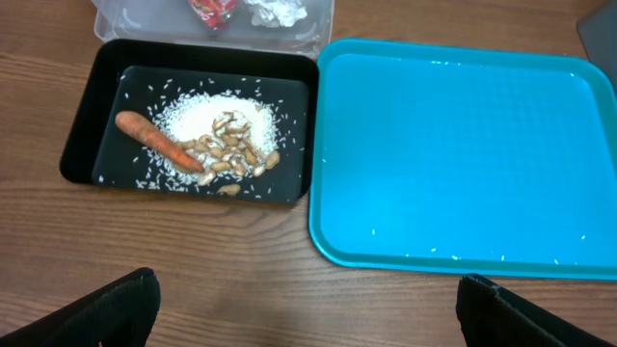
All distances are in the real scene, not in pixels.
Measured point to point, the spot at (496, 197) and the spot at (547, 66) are 8.8 inches apart.
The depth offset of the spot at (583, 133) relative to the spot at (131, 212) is 2.6 inches.
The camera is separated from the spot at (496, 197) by 15.3 inches.
